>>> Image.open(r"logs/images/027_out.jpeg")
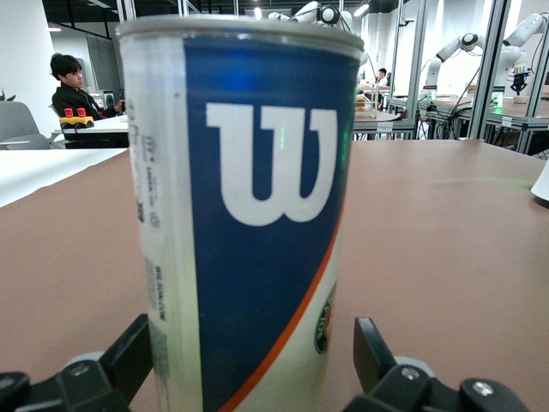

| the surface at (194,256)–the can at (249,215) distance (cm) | 2.0 |
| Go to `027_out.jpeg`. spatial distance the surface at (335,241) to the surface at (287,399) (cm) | 5.9 |
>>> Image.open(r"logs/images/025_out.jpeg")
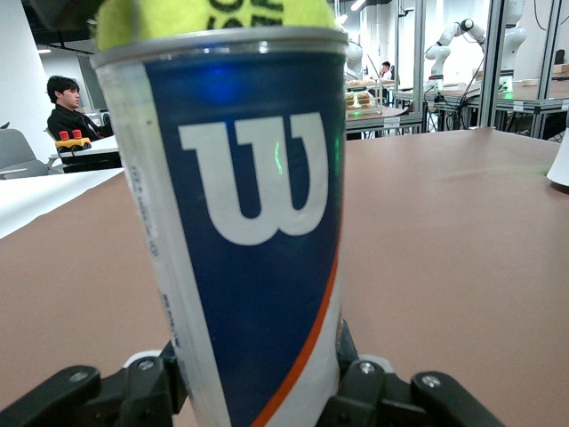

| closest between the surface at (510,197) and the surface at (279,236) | surface at (279,236) |
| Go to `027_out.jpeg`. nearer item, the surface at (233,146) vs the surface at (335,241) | surface at (233,146) |
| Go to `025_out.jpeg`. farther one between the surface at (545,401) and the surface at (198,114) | surface at (545,401) |
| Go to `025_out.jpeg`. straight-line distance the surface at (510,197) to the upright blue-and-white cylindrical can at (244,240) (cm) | 58.4 |
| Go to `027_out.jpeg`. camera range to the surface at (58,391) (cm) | 9.6 |
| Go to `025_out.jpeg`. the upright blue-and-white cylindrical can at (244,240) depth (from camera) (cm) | 8.8 |
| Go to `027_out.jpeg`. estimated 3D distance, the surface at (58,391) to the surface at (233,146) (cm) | 8.8 |
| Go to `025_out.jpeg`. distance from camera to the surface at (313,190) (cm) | 9.1 |
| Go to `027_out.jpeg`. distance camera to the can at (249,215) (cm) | 9.2 |
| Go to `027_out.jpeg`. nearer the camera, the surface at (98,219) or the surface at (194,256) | surface at (194,256) |
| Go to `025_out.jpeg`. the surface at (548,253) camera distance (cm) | 37.6 |
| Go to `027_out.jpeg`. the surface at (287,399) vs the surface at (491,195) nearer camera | surface at (287,399) |
